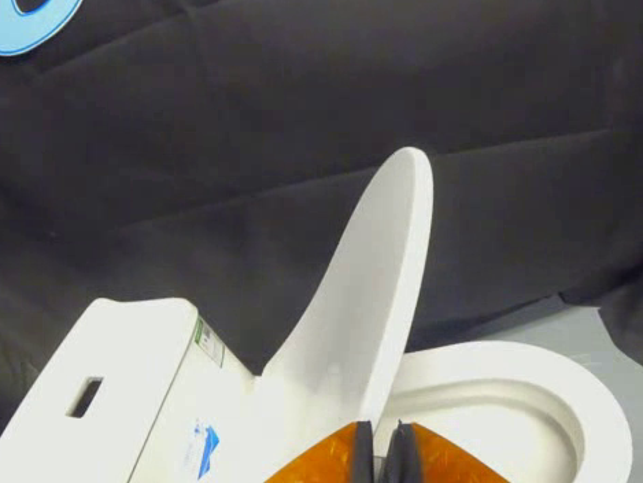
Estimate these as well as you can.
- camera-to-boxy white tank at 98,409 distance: 16.4 inches
